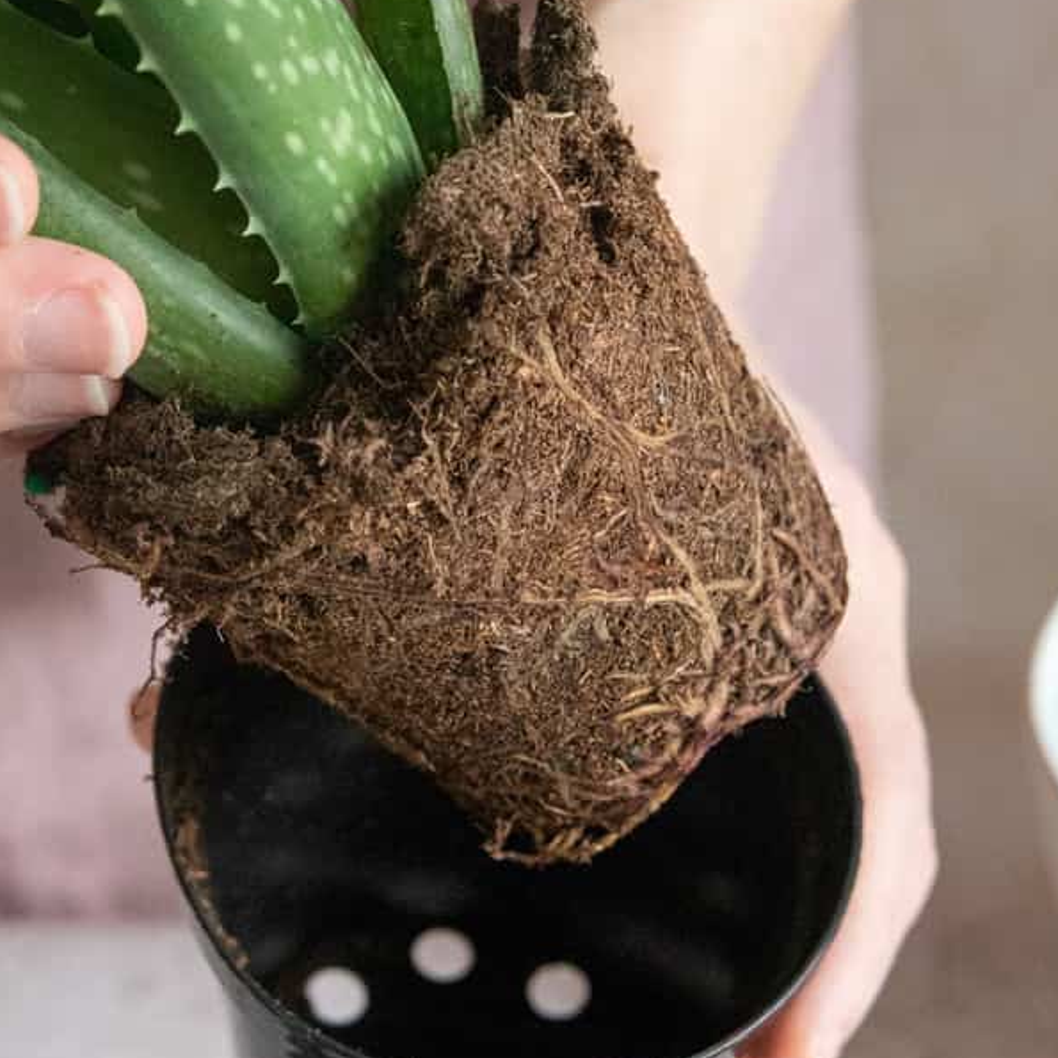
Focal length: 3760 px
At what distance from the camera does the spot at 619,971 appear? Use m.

0.533m

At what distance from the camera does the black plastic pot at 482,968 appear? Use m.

0.542m

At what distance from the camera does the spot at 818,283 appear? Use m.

0.749m

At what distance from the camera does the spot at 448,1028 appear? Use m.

0.540m

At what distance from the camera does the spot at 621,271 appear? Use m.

0.447m

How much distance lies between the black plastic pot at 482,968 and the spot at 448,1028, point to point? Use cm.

1.0cm

